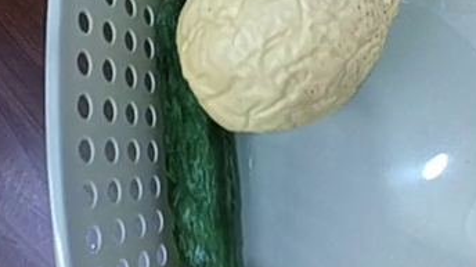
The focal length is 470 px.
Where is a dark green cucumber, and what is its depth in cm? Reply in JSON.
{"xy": [198, 148], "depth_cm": 18.0}
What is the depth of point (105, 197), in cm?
15.4
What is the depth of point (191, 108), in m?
0.184
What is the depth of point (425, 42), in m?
0.195
